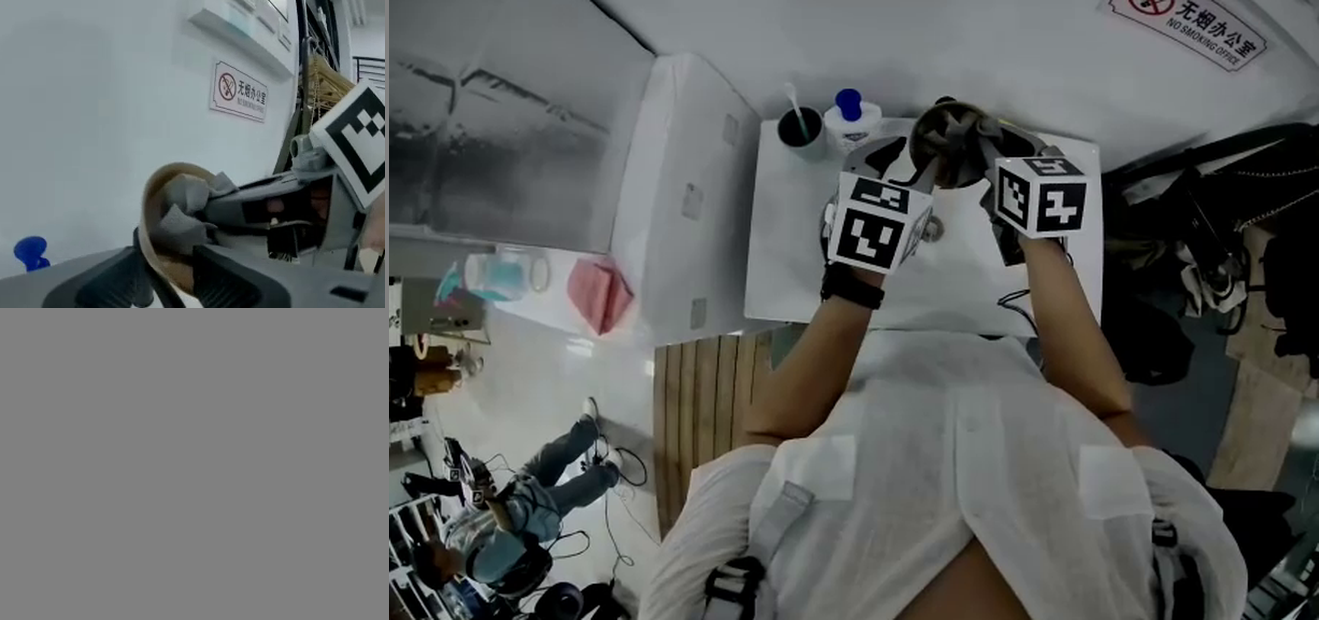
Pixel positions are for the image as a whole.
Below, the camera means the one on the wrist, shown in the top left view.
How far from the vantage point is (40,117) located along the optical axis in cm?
16.8

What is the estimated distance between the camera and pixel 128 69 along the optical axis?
241 mm

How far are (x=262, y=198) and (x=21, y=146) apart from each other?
11.70 inches

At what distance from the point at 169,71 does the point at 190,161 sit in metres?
0.187

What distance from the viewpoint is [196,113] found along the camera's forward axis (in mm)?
345

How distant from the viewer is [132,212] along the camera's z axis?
287 millimetres

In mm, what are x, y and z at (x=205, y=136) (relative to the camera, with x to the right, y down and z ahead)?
(28, -40, 370)

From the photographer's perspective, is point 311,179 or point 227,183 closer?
point 311,179

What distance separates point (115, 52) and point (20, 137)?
19.3cm

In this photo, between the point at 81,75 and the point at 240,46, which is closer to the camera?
the point at 81,75

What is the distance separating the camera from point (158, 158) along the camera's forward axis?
1.004 feet

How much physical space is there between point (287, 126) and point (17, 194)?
2.628 ft

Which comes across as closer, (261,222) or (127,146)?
(261,222)

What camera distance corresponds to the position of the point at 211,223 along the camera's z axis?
0.142 m

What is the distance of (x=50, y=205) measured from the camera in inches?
7.50

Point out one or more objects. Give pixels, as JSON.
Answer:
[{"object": "tan round bowl", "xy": [152, 205]}]

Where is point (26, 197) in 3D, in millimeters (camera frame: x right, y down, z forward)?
(-250, 62, 164)

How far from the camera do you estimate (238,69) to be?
1.333 ft
